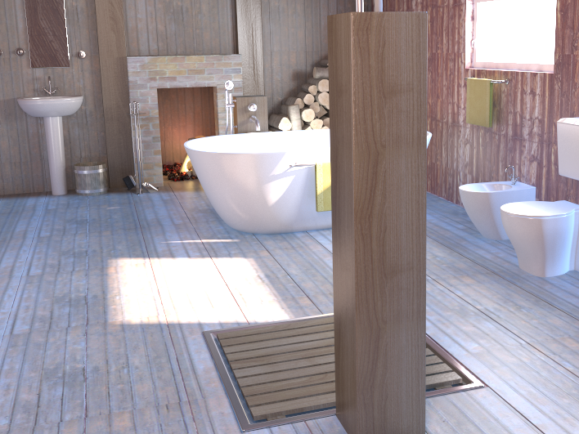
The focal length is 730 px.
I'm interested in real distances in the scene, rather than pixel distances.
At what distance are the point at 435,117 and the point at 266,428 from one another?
14.3 feet

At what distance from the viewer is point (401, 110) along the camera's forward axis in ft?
7.55

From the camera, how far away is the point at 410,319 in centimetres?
248

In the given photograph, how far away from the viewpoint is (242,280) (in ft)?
14.4

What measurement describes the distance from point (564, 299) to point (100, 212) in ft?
13.1

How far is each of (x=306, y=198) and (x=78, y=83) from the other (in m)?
3.16

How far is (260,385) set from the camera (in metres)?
3.03

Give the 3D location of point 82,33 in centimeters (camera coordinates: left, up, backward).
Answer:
(201, 179, -713)

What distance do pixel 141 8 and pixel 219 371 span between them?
5.01 meters

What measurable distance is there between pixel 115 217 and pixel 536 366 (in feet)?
13.2

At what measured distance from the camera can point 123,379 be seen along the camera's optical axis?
10.4 ft

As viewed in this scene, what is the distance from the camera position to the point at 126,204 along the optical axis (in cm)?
663

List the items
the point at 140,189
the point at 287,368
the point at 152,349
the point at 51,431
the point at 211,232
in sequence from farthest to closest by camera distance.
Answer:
1. the point at 140,189
2. the point at 211,232
3. the point at 152,349
4. the point at 287,368
5. the point at 51,431

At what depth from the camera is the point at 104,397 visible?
119 inches

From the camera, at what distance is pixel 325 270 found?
14.8 ft

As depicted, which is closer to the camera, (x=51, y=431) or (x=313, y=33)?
(x=51, y=431)

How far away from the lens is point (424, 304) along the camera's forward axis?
8.13ft

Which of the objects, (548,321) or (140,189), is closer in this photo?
(548,321)

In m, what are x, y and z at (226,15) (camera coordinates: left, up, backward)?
(0.65, 2.07, -7.43)

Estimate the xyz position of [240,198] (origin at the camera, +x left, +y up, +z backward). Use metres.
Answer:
(0.35, 0.14, -5.22)

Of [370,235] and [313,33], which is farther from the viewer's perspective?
[313,33]

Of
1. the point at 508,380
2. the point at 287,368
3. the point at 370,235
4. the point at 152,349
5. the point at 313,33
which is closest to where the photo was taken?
the point at 370,235

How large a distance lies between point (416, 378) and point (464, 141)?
3.77 m
